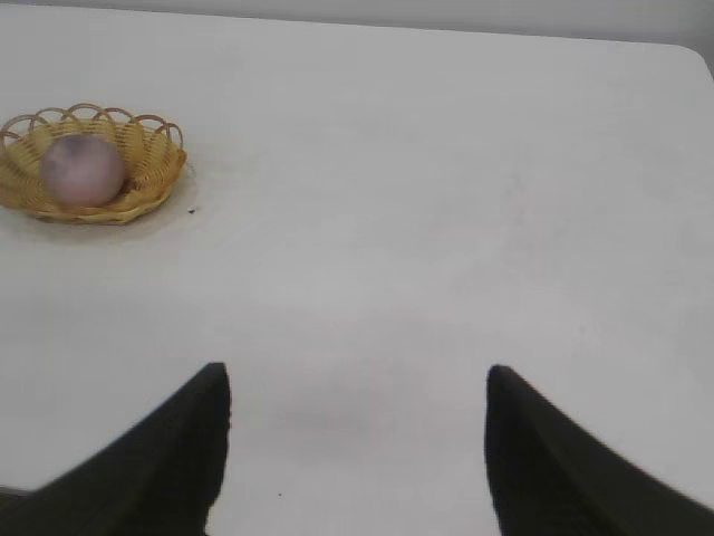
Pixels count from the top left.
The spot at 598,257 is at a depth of 44 cm.
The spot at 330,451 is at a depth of 33 cm.
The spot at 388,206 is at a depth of 47 cm.
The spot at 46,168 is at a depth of 43 cm.
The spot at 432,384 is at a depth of 36 cm.
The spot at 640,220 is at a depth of 46 cm.
